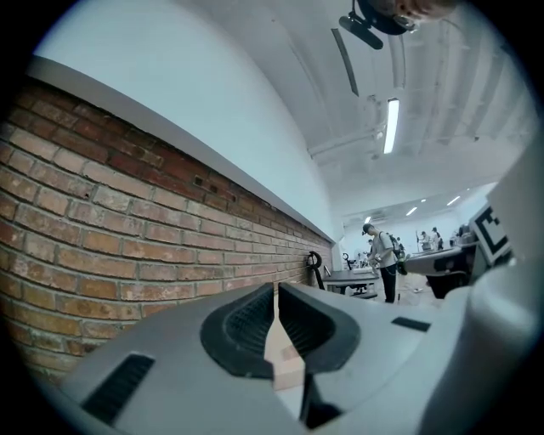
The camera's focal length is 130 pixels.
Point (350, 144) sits 1.8 meters from the camera.
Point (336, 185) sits 3.3 meters from the camera.
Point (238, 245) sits 0.6 meters from the camera.
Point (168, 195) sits 0.4 meters from the camera.
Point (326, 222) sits 2.2 meters from the camera.
